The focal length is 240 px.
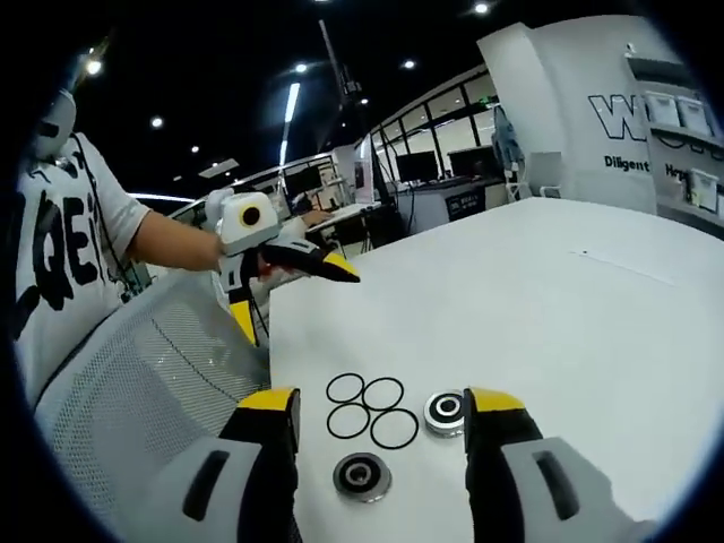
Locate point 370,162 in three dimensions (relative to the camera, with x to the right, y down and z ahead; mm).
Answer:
(-7, -391, 747)

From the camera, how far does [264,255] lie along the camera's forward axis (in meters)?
0.25

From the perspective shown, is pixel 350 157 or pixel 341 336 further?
pixel 350 157

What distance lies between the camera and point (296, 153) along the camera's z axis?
4.37 meters

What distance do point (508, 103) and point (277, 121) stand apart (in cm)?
333.5

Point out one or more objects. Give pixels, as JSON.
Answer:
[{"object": "rings", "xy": [372, 405]}, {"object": "grey mesh chair", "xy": [136, 384]}]

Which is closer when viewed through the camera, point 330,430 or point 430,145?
point 330,430

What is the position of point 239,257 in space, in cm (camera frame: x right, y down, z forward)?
(-14.6, -2.2, 23.3)

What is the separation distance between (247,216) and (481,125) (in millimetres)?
3657

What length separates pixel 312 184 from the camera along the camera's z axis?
3517 mm

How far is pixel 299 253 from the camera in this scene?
0.805ft

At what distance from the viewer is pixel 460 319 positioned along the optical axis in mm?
299

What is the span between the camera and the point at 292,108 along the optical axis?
102.42 inches

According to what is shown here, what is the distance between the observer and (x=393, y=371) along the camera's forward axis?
246 mm

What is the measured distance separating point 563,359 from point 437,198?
6.882ft

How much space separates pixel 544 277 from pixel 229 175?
5409 mm

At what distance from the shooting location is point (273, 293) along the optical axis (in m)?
0.58

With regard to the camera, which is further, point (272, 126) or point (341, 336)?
point (272, 126)
